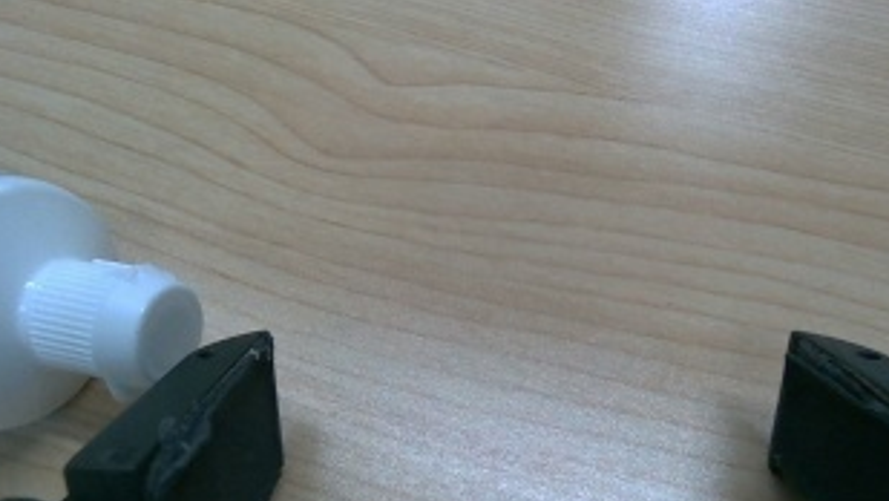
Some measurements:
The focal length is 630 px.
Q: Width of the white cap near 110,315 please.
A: ~0.016 m.
